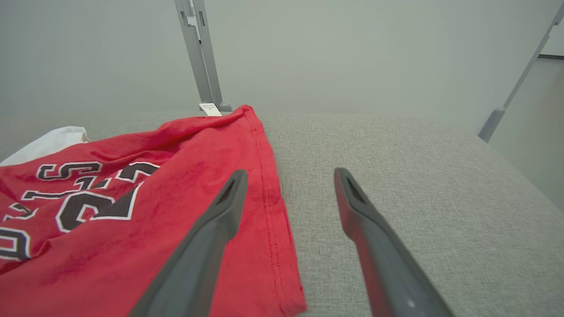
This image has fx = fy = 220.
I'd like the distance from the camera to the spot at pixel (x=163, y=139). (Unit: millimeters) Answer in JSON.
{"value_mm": 269}
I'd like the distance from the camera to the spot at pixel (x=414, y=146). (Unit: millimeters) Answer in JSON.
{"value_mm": 312}
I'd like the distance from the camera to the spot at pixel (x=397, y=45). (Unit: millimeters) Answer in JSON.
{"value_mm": 599}
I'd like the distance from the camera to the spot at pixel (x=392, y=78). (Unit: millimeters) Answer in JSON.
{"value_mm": 656}
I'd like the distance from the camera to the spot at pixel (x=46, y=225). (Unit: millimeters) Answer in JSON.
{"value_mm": 179}
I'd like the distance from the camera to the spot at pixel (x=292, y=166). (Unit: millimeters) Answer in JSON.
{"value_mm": 270}
